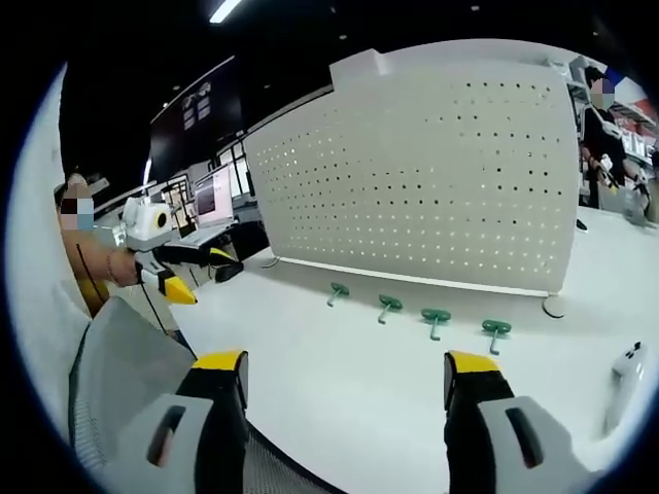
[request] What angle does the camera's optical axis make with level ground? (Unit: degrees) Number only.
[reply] 20
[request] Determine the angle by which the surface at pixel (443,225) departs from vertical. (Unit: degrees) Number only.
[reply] 0
